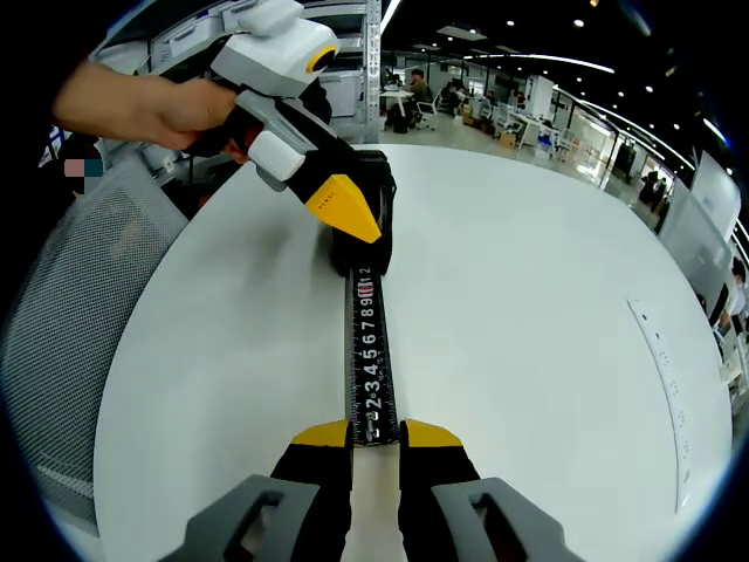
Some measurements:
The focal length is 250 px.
A gripper closing on the tape measure at [372, 415] needs an opening of about 2.2 cm.
